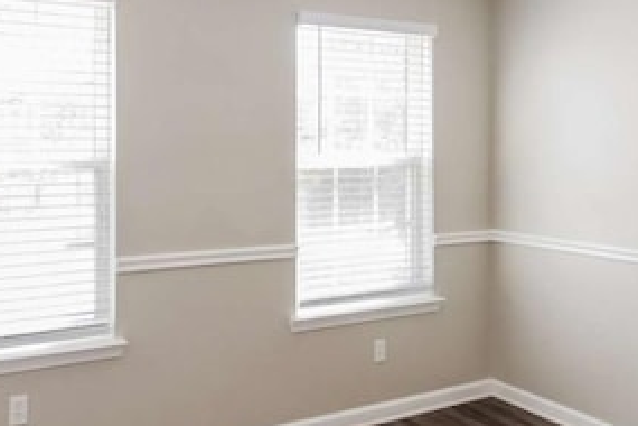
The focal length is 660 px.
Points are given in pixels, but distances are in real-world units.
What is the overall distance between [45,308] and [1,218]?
435 millimetres

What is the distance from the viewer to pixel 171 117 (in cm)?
299

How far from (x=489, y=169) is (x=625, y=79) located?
0.94 m

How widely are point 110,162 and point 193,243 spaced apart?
0.56 m

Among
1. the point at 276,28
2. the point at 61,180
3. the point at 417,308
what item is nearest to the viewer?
the point at 61,180

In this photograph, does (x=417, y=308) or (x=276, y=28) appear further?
(x=417, y=308)

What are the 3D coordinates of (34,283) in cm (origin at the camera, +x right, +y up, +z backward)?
(-122, -30, -268)

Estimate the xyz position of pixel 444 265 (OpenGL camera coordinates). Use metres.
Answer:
(0.72, -0.31, -4.10)

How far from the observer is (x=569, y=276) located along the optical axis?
3870mm

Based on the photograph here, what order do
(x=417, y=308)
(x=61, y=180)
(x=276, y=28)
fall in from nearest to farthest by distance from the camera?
(x=61, y=180) < (x=276, y=28) < (x=417, y=308)

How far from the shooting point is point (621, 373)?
364 cm

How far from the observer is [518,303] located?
13.6 ft

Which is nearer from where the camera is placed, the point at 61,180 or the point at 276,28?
the point at 61,180

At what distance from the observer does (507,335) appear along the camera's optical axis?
13.9 ft

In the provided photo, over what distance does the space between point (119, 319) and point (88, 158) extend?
739 mm

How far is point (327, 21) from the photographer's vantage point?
3509 mm

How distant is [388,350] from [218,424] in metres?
1.10

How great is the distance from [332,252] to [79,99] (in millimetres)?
1589

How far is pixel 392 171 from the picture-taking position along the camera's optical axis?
3882 mm

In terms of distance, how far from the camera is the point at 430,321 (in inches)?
159

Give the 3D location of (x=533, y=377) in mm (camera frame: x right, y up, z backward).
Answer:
(1207, -948, -4067)

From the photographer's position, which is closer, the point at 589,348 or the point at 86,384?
the point at 86,384

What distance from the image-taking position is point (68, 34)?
2.71 metres
